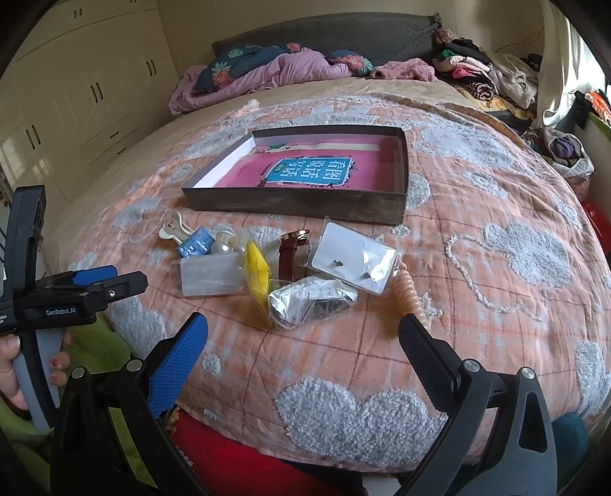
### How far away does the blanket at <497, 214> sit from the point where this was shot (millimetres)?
218 millimetres.

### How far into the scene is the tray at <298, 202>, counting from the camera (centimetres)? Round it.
26 centimetres.

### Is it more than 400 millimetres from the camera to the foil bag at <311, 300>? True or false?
False.

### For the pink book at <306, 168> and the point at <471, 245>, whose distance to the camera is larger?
The pink book at <306, 168>.

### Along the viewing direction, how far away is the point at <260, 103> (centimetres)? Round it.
93 centimetres.

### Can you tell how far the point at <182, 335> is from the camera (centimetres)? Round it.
9 centimetres.

